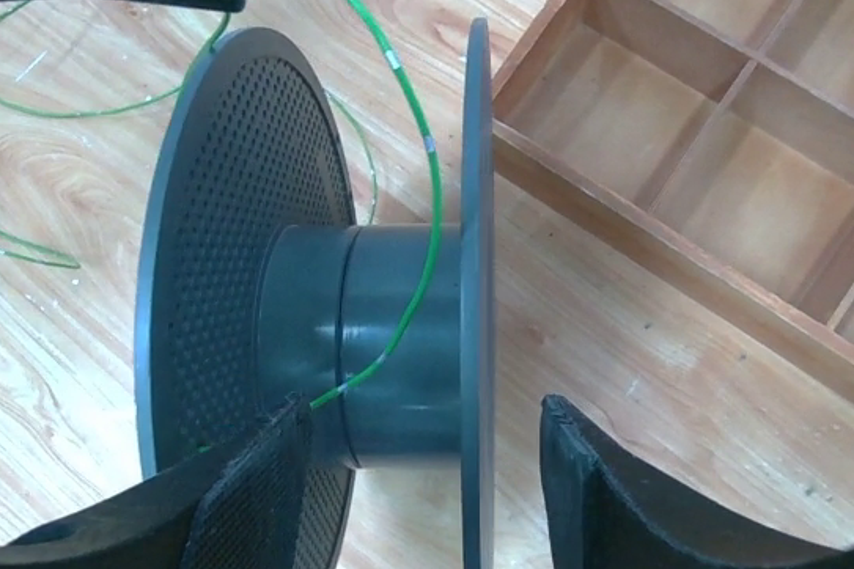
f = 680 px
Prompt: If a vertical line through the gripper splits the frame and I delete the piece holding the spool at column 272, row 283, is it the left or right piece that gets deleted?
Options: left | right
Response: left

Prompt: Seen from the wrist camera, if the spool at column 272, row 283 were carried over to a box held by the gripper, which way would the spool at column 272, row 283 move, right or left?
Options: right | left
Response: right

